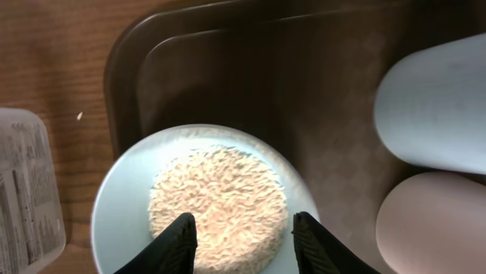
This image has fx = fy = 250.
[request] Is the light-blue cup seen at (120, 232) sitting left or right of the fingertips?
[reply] Left.
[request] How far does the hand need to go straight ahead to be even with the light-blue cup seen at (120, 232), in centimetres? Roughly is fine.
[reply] Around 4 cm.
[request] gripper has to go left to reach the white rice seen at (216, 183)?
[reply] Yes.
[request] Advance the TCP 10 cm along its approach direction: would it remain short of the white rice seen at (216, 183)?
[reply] No.
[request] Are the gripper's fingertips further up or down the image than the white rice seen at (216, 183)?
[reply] Down.
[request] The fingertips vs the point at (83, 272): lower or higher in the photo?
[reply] Higher.
